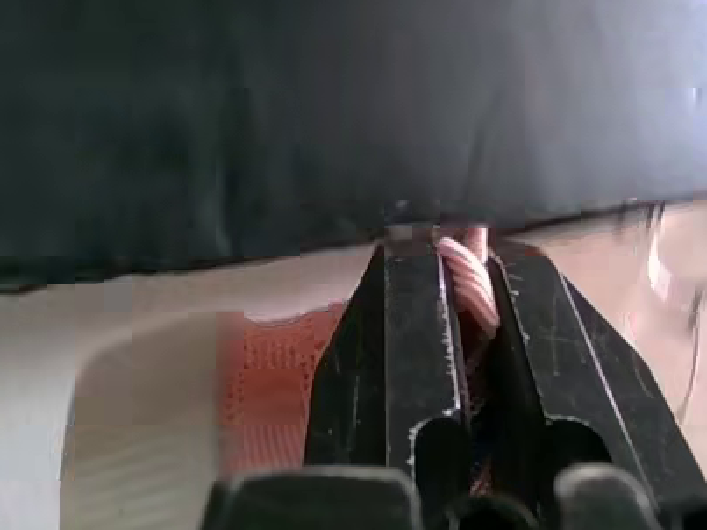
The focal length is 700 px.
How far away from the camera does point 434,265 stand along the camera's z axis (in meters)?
0.083

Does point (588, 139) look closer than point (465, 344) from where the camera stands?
No

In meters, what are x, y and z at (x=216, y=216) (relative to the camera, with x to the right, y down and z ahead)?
(-0.035, -0.013, 0.183)

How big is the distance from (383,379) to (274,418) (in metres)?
0.054

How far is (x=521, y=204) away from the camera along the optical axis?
24.0cm

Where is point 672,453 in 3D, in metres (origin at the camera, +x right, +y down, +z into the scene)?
(0.029, 0.017, 0.062)

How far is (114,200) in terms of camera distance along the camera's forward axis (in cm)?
17.1

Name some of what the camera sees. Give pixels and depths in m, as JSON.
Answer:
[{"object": "pink shoe", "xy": [274, 388], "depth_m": 0.121}]

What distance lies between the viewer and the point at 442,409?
64 millimetres

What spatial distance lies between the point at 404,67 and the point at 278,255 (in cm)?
7.1

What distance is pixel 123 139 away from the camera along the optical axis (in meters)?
0.172

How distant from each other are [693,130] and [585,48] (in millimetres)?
74

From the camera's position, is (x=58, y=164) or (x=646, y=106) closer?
(x=58, y=164)

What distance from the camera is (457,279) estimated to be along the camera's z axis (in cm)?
8.3

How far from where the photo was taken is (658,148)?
279 millimetres

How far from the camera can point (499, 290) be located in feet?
0.267

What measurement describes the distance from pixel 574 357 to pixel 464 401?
0.53 inches

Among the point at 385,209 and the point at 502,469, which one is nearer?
the point at 502,469
